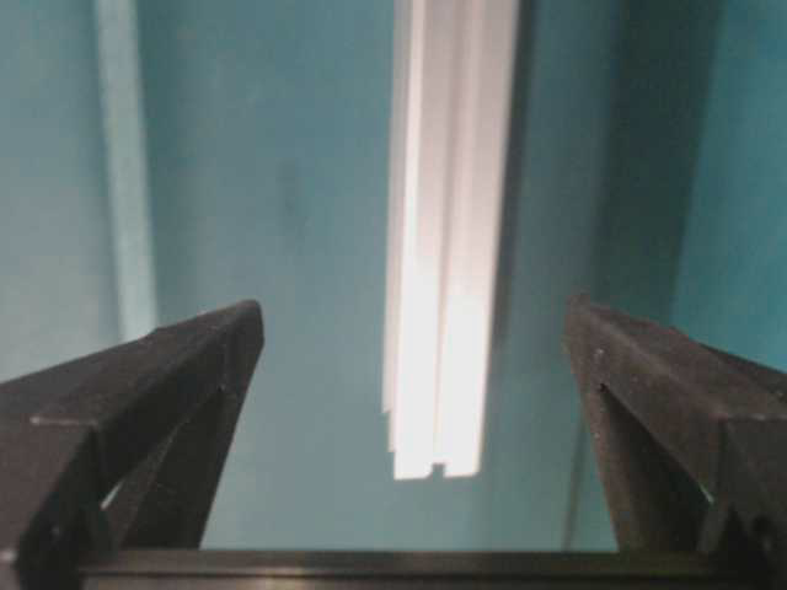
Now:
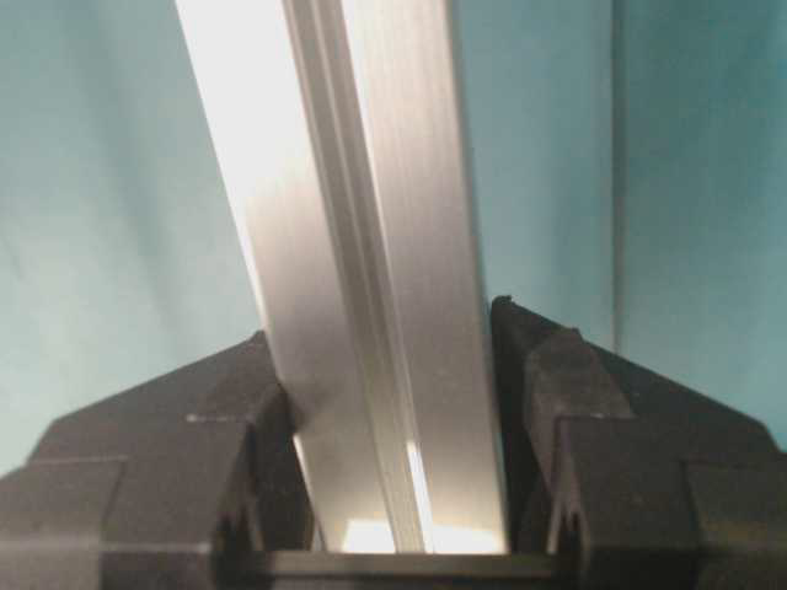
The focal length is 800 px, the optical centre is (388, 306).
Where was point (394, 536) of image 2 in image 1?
out of view
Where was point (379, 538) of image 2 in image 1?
out of view
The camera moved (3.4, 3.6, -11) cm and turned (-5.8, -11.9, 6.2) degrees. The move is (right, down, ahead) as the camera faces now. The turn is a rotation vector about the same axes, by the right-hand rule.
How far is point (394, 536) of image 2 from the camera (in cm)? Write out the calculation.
Match in image 1: out of view, so can't triangulate
Depth ≈ 12.5 cm
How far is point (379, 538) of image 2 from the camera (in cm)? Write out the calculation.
Match in image 1: out of view, so can't triangulate
Depth ≈ 12.5 cm
